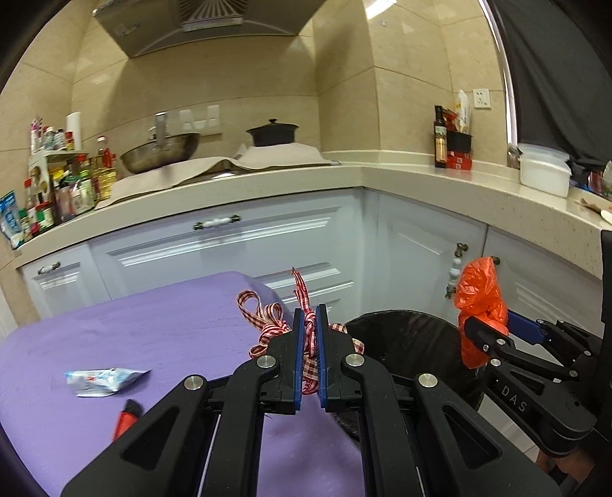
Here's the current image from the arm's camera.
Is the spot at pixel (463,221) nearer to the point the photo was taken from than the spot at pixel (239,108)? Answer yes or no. yes
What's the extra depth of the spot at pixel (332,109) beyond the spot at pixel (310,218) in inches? 10.5 inches.
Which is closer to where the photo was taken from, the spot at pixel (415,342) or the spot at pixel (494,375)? The closer one is the spot at pixel (494,375).
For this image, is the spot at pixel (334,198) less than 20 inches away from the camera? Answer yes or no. no
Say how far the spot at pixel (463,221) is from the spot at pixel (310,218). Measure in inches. About 15.6 inches.
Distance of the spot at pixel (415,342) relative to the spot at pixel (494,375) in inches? Somewhere around 13.8 inches.
